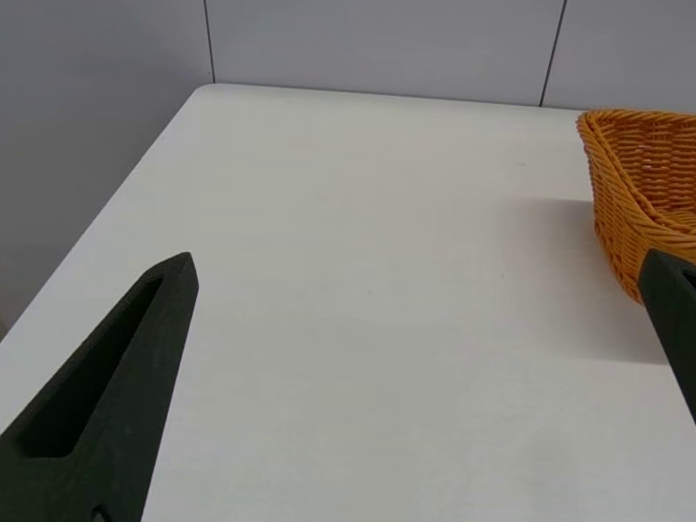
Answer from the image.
Question: What's the range from the camera to pixel (669, 397)? I need it in inches. No need to be exact. Tell me briefly.
Answer: 14 inches.

Question: What's the range from the camera to pixel (682, 203)? I need it in inches. No need to be exact. Tell me briefly.
Answer: 21 inches.

Question: What's the range from the camera to pixel (201, 440)? I need it in inches. No need to be exact. Tell me briefly.
Answer: 13 inches.

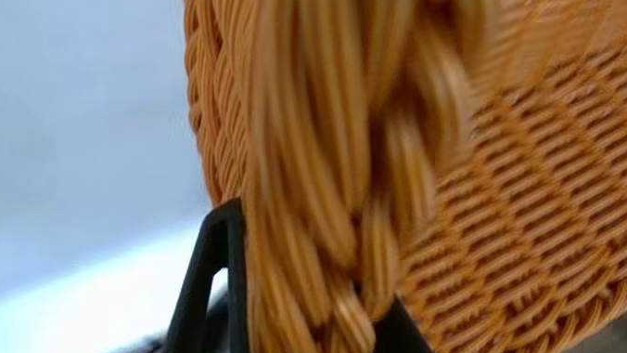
Question: What's the range from the camera to pixel (113, 269)? I need it in inches. No need to be exact. Tell me briefly.
Answer: 13 inches.

Question: What's the range from the camera to pixel (178, 234)? I need it in inches. No need to be exact. Tell me briefly.
Answer: 13 inches.

Question: What's the range from the camera to pixel (95, 32)? I need it in inches. No need to be exact. Tell me briefly.
Answer: 10 inches.

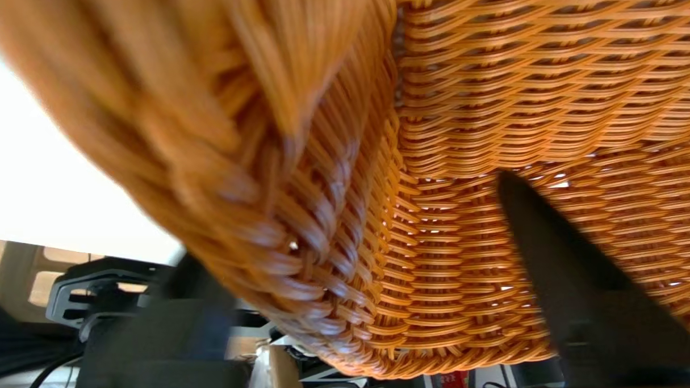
Question: What's the range from the camera to pixel (608, 222)? I need it in inches. No need to be exact. Tell me briefly.
Answer: 6 inches.

Question: What's the range from the camera to pixel (592, 211)? I need it in inches. No need to be exact. Tell me briefly.
Answer: 7 inches.

Question: What's the range from the camera to pixel (21, 301)? I need it in inches. No need to be exact. Tell me briefly.
Answer: 47 inches.

